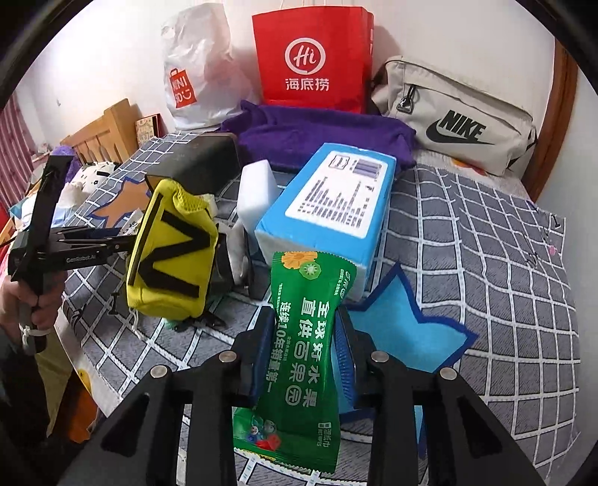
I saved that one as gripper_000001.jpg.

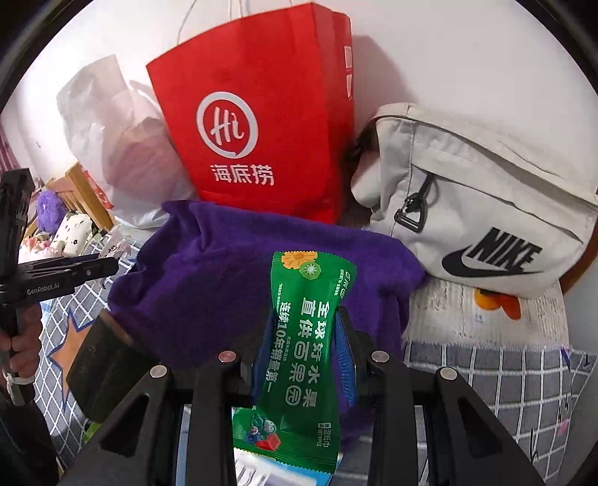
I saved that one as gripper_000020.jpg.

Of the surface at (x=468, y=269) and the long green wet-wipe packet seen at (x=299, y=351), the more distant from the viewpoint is the surface at (x=468, y=269).
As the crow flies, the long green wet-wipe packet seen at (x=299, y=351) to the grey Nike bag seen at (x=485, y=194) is 0.204 meters.
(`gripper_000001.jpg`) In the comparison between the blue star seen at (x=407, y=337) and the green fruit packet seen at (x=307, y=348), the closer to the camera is the green fruit packet.
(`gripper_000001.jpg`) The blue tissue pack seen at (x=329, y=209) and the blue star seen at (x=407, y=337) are 0.119 meters apart.
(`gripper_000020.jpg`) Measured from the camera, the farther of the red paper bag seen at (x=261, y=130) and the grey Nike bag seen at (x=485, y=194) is the red paper bag.
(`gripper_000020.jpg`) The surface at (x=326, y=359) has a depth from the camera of 0.102 meters.
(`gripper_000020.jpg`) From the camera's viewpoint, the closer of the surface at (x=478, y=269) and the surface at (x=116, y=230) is the surface at (x=478, y=269).
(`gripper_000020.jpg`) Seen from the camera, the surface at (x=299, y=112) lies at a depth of 0.183 meters.
